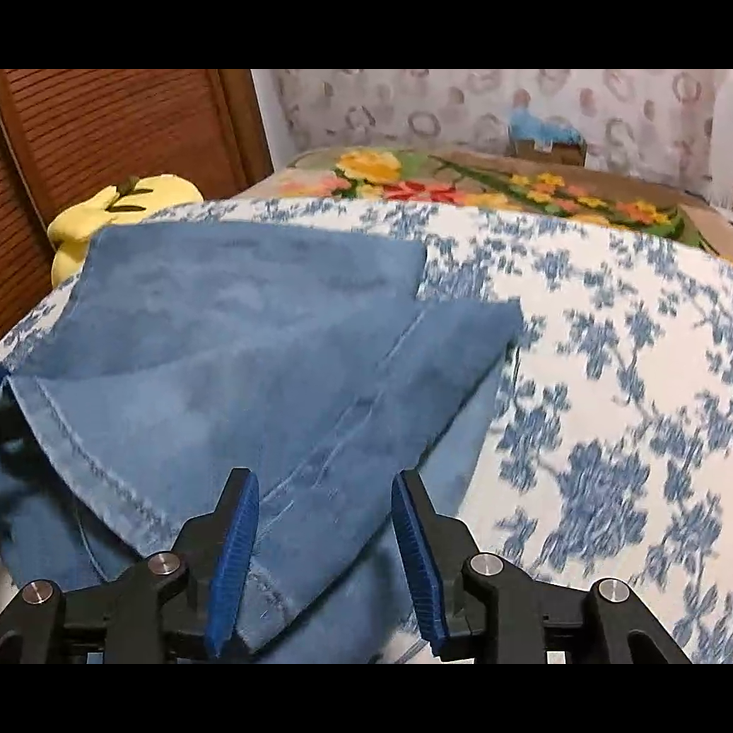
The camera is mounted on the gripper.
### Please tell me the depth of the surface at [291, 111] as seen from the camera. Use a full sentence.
The surface at [291, 111] has a depth from the camera of 1.860 meters.

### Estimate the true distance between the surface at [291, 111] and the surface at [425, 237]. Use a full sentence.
The vector from the surface at [291, 111] to the surface at [425, 237] has a length of 1.960 meters.

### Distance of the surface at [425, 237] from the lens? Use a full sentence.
Measured from the camera, the surface at [425, 237] is 0.318 meters away.

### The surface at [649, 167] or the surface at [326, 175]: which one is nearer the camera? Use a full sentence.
When the surface at [649, 167] and the surface at [326, 175] are compared by distance to the camera, the closer is the surface at [326, 175].

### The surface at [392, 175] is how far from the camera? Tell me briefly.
The depth of the surface at [392, 175] is 1.103 meters.

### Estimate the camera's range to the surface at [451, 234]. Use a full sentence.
In camera coordinates, the surface at [451, 234] has a depth of 0.316 meters.

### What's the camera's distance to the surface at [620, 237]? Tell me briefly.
The camera depth at the surface at [620, 237] is 0.300 meters.

